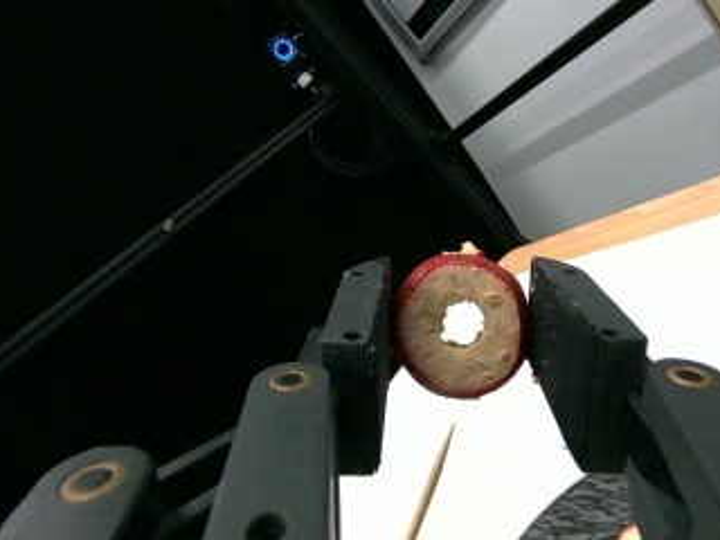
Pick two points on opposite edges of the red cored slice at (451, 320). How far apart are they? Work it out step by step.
True span: about 2.6 cm
Edges: (397, 320), (525, 320)
Span in pixels = 525 - 397 = 128 px
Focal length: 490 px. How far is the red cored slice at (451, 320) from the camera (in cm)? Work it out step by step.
Depth = focal length * true span / span in pixels = 490 * 2.6 / 128 = 10.0 cm
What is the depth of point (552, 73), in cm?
113.1
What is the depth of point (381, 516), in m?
0.36
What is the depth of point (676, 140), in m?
1.39
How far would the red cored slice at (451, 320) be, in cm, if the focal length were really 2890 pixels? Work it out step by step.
Depth = focal length * true span / span in pixels = 2890 * 2.6 / 128 = 58.7 cm
